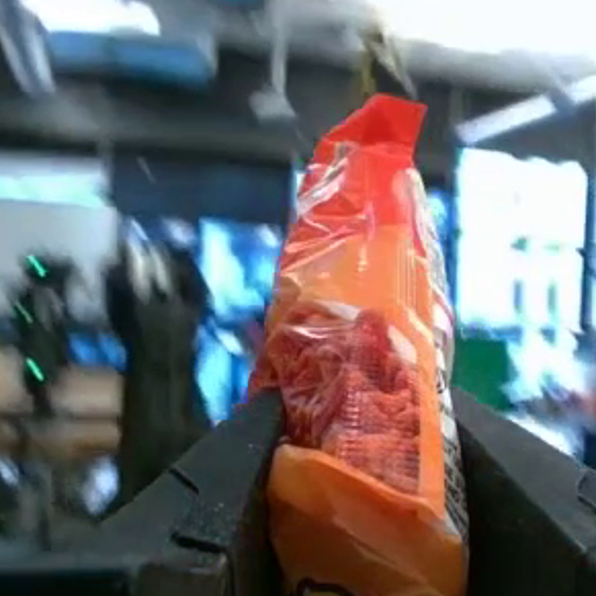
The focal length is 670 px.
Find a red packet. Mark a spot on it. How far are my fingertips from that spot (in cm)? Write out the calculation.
Where the fingertips would meet: pixel (369, 424), depth ≈ 10.9 cm
Red packet: pixel (365, 384), depth ≈ 8.7 cm
Forward = object depth - fingertip depth = 8.7 - 10.9 = -2.2 cm
Right of the fingertips ≈ -0.3 cm
Down from the fingertips ≈ -0.9 cm
Straight-line distance = sqrt(forward^2 + right^2 + down^2) = sqrt((-2.2)^2 + (-0.3)^2 + (-0.9)^2) = 2.4 cm
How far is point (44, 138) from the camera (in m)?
3.678
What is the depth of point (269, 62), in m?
4.198
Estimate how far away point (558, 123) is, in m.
4.449
